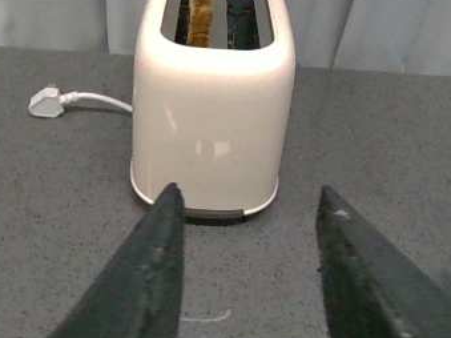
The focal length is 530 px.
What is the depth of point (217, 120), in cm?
40.6
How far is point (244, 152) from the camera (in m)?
0.424
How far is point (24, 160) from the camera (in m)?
0.533
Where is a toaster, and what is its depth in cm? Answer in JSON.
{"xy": [212, 107], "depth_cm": 40.0}
